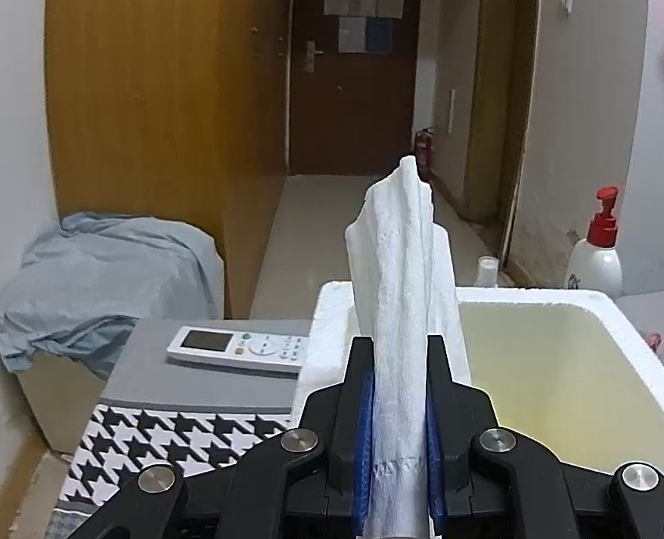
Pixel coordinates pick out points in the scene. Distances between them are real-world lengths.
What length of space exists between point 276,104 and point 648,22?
2.263 meters

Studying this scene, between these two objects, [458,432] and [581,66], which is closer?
[458,432]

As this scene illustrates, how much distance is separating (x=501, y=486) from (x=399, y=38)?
389.7 cm

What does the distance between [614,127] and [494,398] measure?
1421 mm

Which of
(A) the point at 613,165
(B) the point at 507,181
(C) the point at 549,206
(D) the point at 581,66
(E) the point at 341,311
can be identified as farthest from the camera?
(B) the point at 507,181

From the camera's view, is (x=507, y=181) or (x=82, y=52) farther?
(x=507, y=181)

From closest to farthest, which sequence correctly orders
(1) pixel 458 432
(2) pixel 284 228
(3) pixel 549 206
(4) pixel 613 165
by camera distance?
(1) pixel 458 432 < (4) pixel 613 165 < (3) pixel 549 206 < (2) pixel 284 228

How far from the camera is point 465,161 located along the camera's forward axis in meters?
2.882

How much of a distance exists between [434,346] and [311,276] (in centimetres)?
218.1

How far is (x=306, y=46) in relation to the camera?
345.1 cm

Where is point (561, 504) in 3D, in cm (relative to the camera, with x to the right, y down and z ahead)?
(3.4, 3.8, 6.0)

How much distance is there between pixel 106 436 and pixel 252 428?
5.26 inches

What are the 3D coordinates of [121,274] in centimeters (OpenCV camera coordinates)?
(-54.7, 2.0, 112.0)

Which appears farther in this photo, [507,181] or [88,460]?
[507,181]

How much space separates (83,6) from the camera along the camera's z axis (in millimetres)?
1082

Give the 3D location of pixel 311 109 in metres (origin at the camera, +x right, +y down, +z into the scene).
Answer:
(-0.185, -1.305, 3.684)

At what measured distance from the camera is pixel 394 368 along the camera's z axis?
102 millimetres

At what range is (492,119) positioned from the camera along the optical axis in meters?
2.646

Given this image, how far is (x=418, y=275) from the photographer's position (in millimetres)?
118

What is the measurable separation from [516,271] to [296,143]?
230.5cm

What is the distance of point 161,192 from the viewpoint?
1354mm

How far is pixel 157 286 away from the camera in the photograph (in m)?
1.088

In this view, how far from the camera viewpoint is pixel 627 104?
120.3cm
